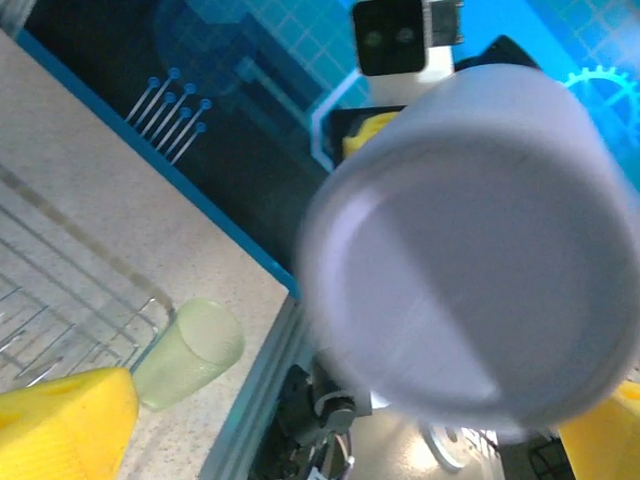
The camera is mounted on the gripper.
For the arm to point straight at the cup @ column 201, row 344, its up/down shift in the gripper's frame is 20.1 centimetres down.
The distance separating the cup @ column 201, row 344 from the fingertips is 34.3 centimetres.
